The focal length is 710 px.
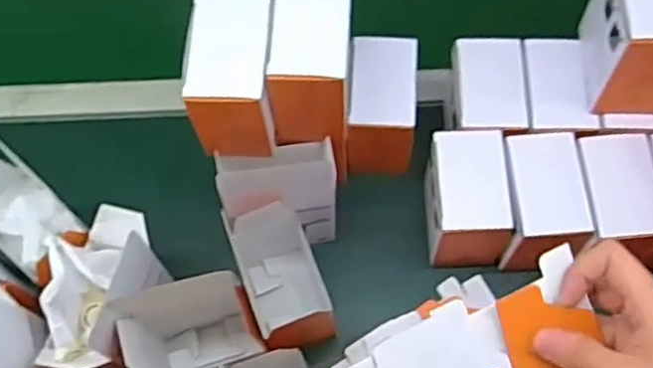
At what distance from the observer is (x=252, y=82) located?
55.8 cm

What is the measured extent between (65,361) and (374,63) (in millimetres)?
383

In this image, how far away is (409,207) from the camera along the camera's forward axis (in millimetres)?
755

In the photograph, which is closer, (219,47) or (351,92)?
(219,47)

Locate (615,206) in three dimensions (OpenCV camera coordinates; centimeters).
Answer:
(25.5, 2.0, 62.4)

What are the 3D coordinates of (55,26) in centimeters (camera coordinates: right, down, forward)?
(-46.9, -27.2, 123.5)

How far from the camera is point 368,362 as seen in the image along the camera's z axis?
39.8 centimetres

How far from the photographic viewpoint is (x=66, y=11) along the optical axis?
1.230 meters

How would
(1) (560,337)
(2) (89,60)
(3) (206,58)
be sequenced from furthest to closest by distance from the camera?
(2) (89,60), (3) (206,58), (1) (560,337)

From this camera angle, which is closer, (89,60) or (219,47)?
(219,47)

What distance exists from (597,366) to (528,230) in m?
0.239

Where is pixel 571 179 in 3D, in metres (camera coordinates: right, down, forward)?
(0.220, -0.004, 0.637)

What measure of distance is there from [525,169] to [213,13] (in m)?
0.304

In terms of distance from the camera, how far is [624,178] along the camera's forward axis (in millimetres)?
635

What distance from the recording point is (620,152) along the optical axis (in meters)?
0.644

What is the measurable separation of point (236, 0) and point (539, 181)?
0.308 metres

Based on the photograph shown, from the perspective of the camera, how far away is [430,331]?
405 millimetres

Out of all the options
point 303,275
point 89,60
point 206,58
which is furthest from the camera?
point 89,60

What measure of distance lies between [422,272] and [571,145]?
20.5 cm

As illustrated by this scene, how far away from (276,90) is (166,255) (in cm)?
37.7

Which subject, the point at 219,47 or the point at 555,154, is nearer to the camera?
the point at 219,47

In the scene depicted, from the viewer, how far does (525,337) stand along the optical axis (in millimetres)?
430

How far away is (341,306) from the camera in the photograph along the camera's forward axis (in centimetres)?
75.3
